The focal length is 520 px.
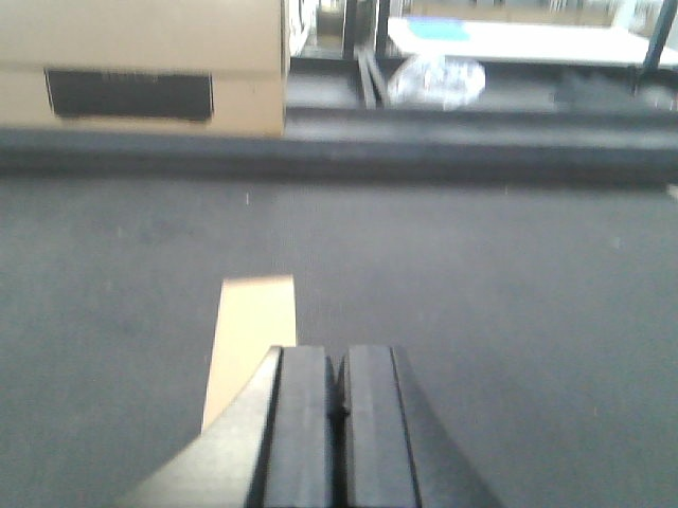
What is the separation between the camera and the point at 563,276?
708mm

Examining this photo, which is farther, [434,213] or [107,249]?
[434,213]

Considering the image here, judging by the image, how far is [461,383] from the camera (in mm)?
530

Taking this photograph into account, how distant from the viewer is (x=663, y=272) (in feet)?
2.39

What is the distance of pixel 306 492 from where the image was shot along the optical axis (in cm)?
7.5

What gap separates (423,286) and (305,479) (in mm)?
607

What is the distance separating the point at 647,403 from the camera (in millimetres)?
521

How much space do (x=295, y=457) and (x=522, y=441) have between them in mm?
456

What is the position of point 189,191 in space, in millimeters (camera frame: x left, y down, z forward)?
(230, -69, 859)

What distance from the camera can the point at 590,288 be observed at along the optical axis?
2.249 ft

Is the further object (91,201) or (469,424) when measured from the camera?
(91,201)

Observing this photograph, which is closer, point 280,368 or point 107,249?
point 280,368

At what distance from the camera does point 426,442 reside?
0.09m

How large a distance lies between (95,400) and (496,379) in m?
0.39

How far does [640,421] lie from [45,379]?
1.850ft

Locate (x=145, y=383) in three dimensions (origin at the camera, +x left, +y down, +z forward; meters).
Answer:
(0.175, 0.144, 0.502)

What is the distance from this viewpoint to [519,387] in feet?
1.74
